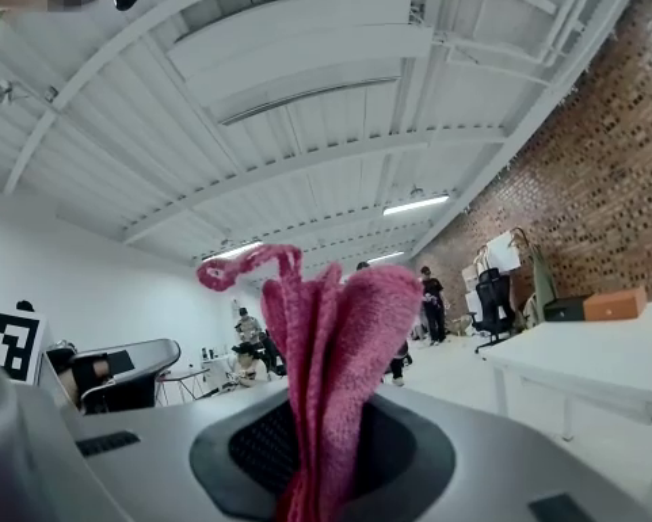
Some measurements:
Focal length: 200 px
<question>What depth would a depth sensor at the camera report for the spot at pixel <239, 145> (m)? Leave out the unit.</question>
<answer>1.89</answer>
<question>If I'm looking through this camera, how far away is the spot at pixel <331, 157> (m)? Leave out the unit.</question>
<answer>2.19</answer>
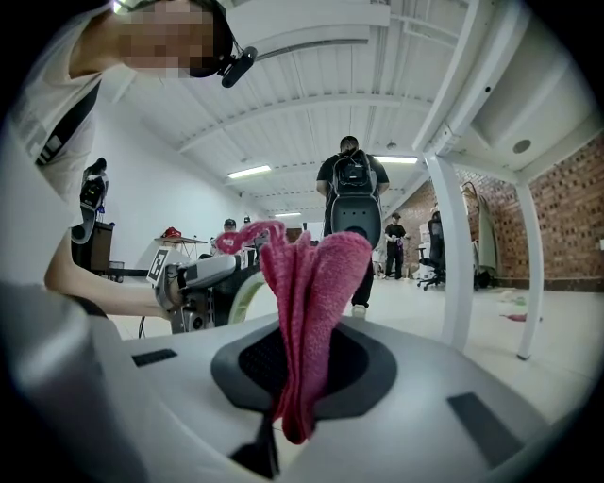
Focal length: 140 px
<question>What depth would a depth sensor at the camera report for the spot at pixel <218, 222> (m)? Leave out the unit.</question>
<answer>3.79</answer>
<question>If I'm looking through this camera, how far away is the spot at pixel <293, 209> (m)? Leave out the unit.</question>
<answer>6.33</answer>
